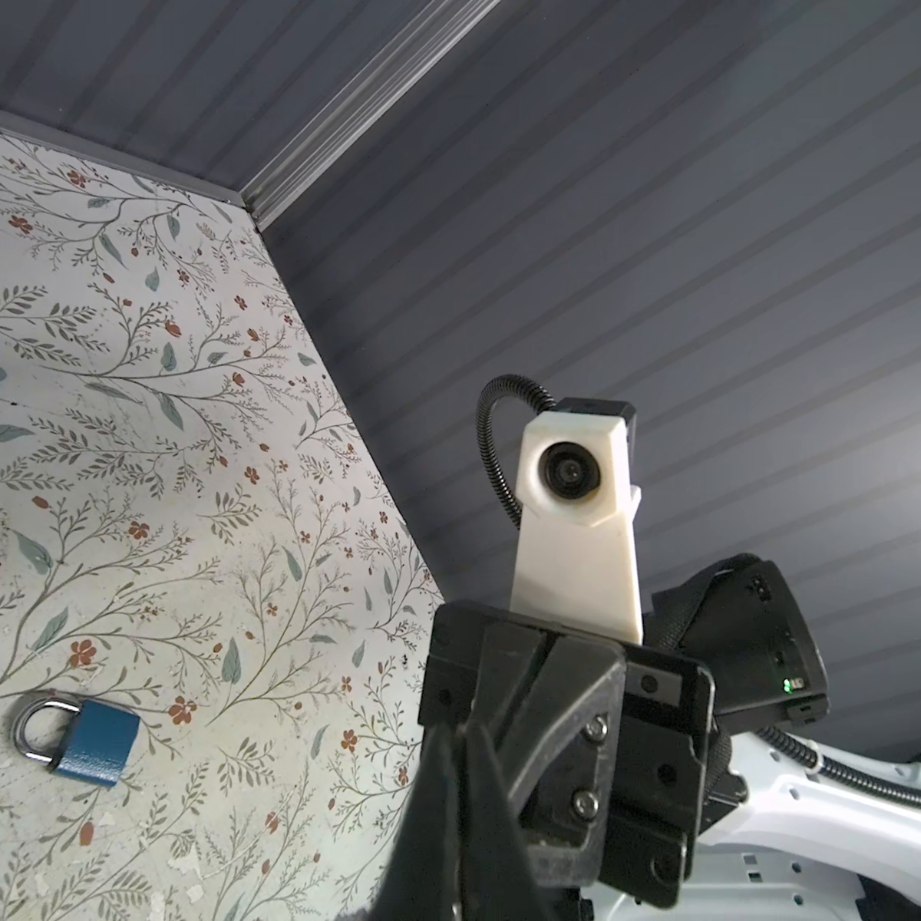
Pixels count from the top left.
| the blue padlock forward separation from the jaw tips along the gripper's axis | 5.6 inches |
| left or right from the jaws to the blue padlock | left |
